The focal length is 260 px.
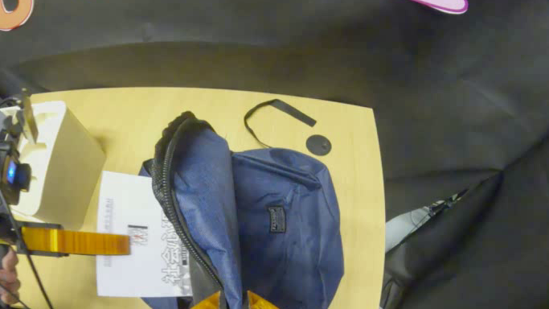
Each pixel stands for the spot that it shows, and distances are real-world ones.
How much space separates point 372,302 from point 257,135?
453 millimetres

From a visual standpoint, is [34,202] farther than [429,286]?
No

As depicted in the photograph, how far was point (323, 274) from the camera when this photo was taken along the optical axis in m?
0.368

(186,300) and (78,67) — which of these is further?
(78,67)

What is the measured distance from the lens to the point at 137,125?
57.6 cm

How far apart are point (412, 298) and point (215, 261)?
100.4 centimetres

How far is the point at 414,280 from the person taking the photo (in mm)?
816

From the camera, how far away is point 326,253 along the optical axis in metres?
0.390

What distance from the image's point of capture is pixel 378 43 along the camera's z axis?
0.420 meters

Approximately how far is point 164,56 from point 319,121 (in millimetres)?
405

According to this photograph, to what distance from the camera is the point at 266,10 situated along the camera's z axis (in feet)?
1.294

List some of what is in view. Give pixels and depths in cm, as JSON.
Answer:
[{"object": "schoolbag", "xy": [286, 225], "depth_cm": 41.7}, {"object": "loose black strap", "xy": [299, 114], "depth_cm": 61.0}, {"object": "bookshelf", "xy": [65, 153], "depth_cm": 36.4}]

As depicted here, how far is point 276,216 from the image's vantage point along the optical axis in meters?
0.420

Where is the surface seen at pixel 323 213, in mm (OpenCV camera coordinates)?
(86, 113, 428)

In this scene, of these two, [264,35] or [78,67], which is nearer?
[264,35]

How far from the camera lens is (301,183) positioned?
45.6 cm

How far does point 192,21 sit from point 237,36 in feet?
0.318

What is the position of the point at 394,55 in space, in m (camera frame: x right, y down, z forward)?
(0.240, -0.225, 0.437)
